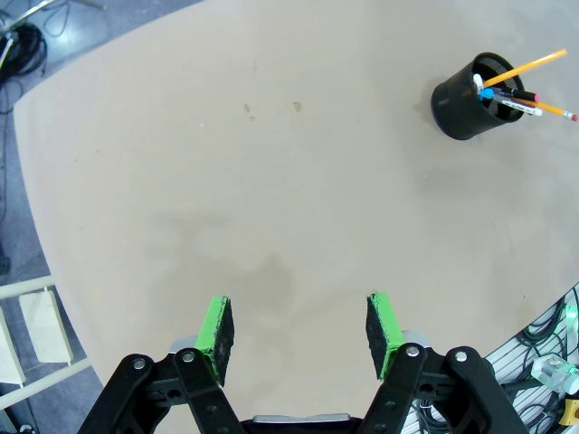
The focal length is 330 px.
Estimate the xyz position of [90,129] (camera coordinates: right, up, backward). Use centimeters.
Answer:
(-24.5, 11.3, -34.2)

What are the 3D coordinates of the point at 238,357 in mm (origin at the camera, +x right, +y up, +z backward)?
(-60, -159, -360)

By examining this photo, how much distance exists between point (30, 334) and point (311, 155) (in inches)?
56.73

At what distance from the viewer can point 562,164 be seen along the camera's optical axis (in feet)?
1.279

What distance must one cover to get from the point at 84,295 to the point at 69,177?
0.147 m

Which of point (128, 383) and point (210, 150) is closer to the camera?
point (128, 383)

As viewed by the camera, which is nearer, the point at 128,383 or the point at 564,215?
the point at 128,383

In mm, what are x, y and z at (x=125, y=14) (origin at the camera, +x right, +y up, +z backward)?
(-746, 941, -1152)

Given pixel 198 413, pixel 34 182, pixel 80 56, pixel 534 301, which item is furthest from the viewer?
pixel 80 56

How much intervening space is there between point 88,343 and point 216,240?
8.80 inches

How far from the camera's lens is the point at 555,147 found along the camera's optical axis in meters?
0.389

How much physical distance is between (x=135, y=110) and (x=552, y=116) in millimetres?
609

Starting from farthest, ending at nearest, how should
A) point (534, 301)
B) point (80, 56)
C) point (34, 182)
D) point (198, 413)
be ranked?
1. point (80, 56)
2. point (534, 301)
3. point (34, 182)
4. point (198, 413)

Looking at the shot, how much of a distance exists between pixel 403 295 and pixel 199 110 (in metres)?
0.322

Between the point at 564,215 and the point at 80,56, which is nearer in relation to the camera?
the point at 564,215

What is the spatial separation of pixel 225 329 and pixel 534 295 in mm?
477

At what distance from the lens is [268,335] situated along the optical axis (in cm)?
36.2

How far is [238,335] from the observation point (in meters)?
0.360

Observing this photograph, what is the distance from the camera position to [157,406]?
0.095m

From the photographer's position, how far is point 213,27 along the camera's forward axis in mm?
350

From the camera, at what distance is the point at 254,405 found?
0.363 metres

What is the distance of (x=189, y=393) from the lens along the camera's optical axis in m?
0.082

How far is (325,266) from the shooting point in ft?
1.195
